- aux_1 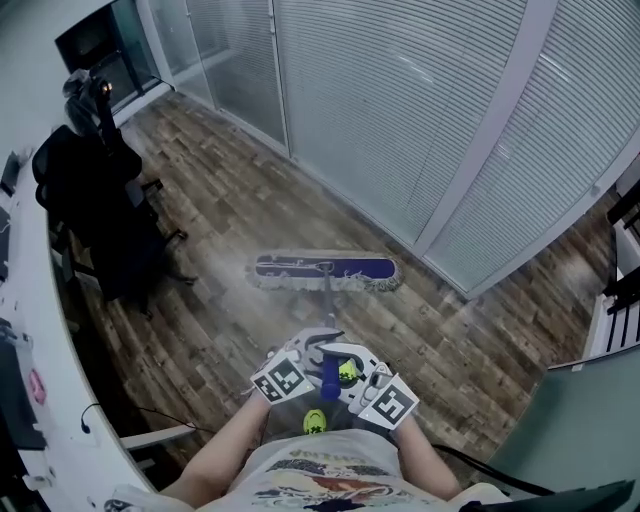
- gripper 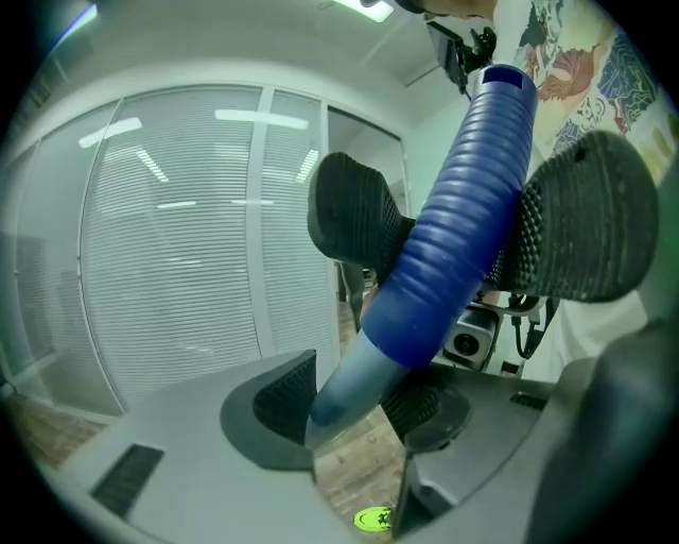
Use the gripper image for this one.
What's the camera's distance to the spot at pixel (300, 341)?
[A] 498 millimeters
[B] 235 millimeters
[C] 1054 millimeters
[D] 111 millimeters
[C]
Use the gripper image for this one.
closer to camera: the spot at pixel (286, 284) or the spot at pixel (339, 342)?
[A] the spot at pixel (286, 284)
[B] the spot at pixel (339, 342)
[A]
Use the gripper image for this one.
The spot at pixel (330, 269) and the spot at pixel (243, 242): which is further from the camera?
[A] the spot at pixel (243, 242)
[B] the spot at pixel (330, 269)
[B]
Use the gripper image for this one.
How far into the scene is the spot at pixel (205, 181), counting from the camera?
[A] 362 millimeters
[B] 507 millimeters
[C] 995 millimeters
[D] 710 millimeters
[D]
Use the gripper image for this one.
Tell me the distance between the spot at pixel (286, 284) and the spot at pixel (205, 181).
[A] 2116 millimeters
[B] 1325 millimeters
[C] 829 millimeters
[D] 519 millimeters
[C]
